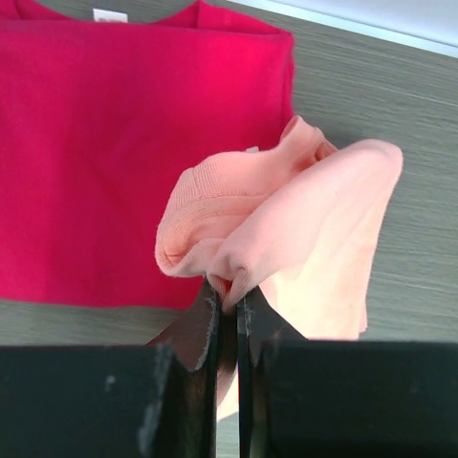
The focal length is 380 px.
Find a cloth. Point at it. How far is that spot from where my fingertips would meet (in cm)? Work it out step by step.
Where the fingertips would meet: pixel (232, 277), depth ≈ 14.9 cm
Cloth: pixel (88, 115), depth ≈ 28.8 cm
Ahead = object depth - fingertip depth = 28.8 - 14.9 = 13.9 cm
Right of the fingertips ≈ -11.4 cm
Down from the fingertips ≈ -10.8 cm
Distance = √(ahead² + right² + down²) = √(13.9² + (-11.4)² + (-10.8)²) = 21.0 cm
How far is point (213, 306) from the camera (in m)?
0.102
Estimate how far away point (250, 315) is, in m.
0.095
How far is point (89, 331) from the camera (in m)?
0.321
